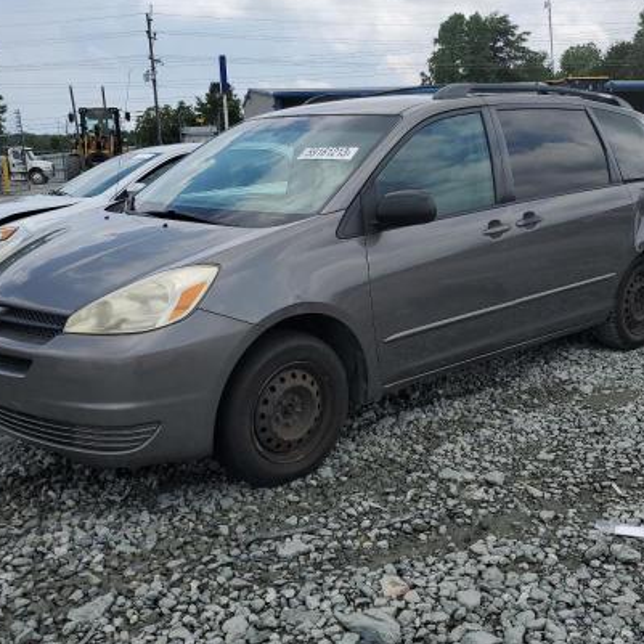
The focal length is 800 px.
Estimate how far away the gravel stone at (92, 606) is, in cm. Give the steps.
Edges: (68, 618), (114, 594)
True span ≈ 17.8 cm
Apparent span = √((114 - 68)² + (618 - 594)²) = 52 px
Distance from the camera = focal length × true span / apparent span = 800 × 17.8 / 52 = 273.8 cm
